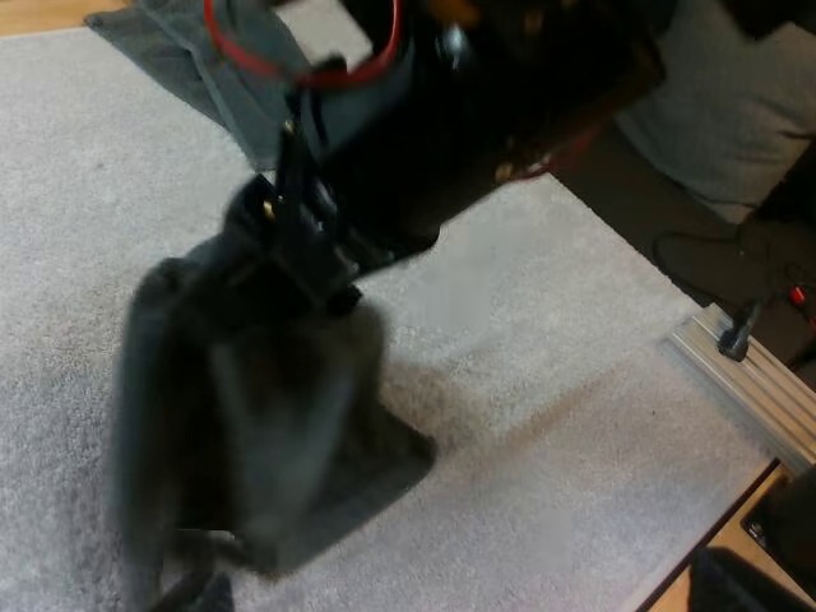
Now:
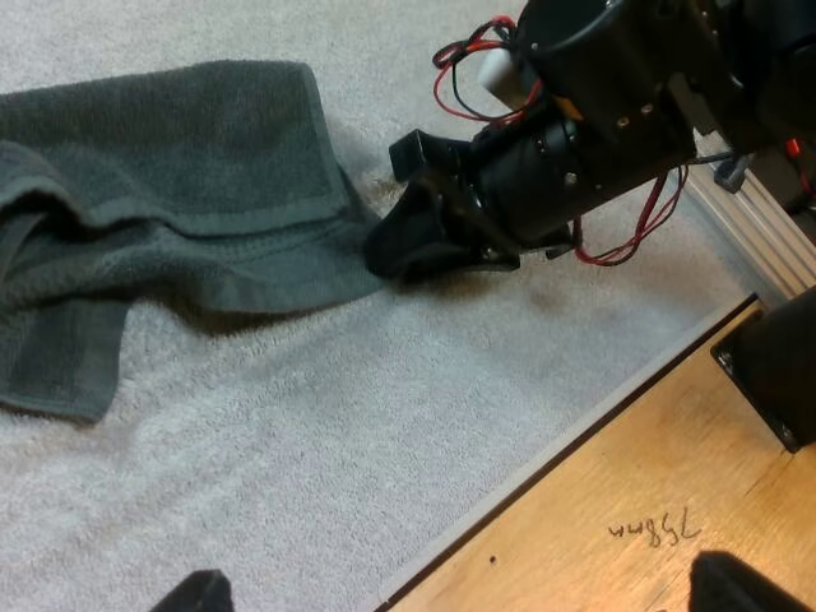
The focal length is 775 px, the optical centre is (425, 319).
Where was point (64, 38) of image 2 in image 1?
[105, 284]
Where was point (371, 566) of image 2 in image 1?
out of view
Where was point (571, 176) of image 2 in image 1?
moved
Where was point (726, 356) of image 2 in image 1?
[756, 528]
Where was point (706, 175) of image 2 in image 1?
[709, 345]
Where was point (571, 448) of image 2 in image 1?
out of view
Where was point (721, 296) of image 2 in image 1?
[742, 465]
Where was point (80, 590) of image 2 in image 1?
out of view
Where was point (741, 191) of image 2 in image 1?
[747, 359]
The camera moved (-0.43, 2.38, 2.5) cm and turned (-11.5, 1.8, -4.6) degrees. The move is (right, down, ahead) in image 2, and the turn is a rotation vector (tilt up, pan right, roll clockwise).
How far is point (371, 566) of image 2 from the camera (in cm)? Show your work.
Same point in image 1: out of view, so can't triangulate
Depth ~ 37.3 cm
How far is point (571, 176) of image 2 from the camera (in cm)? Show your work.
Same point in image 1: it moved, so can't triangulate
Depth ~ 35.9 cm
